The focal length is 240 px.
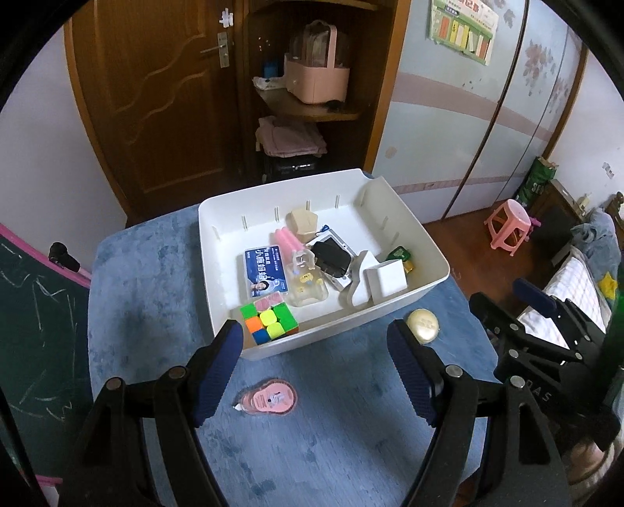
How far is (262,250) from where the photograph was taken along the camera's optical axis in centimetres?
34.4

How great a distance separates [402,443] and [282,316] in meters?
0.23

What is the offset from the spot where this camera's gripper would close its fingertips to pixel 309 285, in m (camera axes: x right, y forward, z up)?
(-0.004, 0.193, 0.002)

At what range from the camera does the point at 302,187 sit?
37.9 centimetres

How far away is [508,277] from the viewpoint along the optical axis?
1.20m

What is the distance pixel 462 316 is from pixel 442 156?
0.89m

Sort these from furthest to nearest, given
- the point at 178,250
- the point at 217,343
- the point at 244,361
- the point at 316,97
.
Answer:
the point at 316,97 → the point at 178,250 → the point at 244,361 → the point at 217,343

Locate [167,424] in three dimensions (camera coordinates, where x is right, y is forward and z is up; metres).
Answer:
(-0.042, 0.047, -0.047)

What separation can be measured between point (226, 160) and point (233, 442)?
1324 millimetres

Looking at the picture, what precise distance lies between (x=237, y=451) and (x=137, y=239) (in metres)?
0.41

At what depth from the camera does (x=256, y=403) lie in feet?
0.79

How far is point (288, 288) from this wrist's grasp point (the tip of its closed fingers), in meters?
0.19

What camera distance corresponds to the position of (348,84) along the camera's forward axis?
2.206 feet

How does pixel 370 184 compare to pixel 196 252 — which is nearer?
pixel 196 252

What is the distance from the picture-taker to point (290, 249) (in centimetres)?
33.8

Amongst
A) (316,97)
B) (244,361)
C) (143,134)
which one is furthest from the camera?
(143,134)

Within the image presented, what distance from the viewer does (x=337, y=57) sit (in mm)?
574

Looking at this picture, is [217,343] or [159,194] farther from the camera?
[159,194]

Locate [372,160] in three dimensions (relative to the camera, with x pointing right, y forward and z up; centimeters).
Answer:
(21.2, 78.5, 35.6)

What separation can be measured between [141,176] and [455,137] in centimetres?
162.0

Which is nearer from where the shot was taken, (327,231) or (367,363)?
(367,363)

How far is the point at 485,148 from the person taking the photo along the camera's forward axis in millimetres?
951

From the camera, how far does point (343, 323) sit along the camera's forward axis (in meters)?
0.26

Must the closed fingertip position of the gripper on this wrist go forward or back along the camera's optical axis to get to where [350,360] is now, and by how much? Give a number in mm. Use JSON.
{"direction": "forward", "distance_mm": 164}

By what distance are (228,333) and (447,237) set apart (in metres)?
1.52

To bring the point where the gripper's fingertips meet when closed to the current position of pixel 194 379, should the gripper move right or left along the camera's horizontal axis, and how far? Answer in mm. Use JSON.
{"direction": "left", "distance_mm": 41}

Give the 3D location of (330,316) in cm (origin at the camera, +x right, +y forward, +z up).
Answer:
(2.5, 32.7, -7.7)
